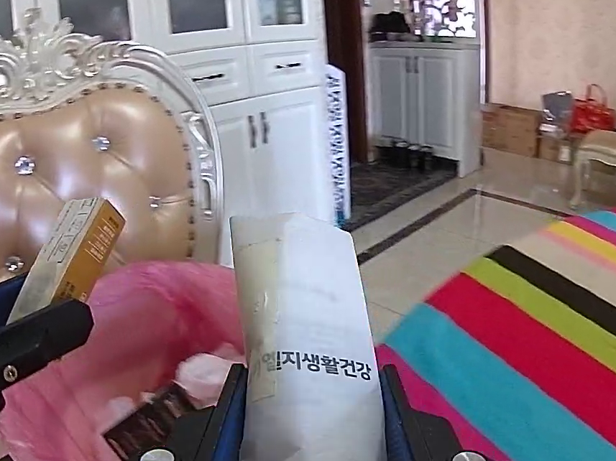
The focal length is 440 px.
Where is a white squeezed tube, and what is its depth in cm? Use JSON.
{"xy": [302, 357], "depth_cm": 10.8}
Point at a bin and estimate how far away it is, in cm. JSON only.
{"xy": [166, 314], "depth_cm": 40.2}
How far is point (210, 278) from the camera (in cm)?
38.9
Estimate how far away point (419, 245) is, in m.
2.167
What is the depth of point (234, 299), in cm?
38.3
